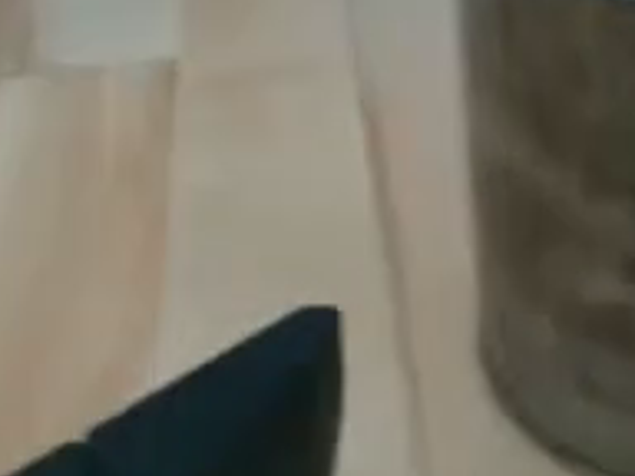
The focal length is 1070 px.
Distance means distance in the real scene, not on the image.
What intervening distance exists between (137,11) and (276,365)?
0.886 ft

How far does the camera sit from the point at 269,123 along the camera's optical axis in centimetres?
28.5

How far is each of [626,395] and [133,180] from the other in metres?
0.15

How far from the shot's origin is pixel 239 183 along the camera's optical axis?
0.879 ft

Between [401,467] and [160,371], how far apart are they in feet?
0.18

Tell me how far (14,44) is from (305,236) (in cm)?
13.7

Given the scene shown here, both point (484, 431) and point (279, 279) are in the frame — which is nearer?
point (484, 431)

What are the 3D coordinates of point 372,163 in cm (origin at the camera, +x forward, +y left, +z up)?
(26.6, -1.4, 1.8)

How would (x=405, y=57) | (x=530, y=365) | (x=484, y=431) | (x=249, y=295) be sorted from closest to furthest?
(x=530, y=365) → (x=484, y=431) → (x=249, y=295) → (x=405, y=57)

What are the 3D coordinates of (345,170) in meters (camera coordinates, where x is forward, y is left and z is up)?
(0.265, -0.008, 0.017)

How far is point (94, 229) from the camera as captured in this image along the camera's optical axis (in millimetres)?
263

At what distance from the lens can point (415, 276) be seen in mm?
233

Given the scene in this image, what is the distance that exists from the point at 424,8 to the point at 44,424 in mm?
168

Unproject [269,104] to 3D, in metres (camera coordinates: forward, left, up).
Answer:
(0.292, 0.012, 0.036)

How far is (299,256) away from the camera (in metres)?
0.24

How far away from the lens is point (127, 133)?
0.960 ft

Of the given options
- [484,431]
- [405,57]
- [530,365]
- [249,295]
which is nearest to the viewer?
[530,365]

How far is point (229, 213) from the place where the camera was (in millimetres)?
259

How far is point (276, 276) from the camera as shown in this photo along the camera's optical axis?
0.24 meters

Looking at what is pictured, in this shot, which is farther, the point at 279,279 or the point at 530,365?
the point at 279,279

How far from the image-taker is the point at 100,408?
8.64 inches

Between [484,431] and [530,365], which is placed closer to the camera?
[530,365]

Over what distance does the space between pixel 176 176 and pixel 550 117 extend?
150mm
